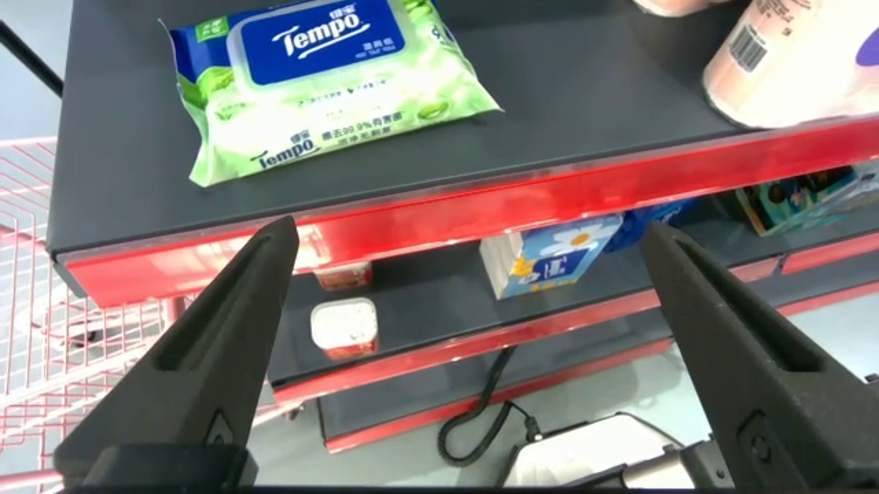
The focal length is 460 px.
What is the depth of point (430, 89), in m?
0.288
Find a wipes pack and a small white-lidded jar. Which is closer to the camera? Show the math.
Wipes pack: at (312, 77), depth ~ 27.3 cm
Small white-lidded jar: at (344, 317), depth ~ 60.8 cm
Compare the depths: 27.3 < 60.8
Answer: wipes pack
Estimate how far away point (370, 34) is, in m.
0.287
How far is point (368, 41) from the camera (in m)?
0.284
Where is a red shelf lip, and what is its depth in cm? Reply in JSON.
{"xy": [157, 268], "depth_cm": 28.8}
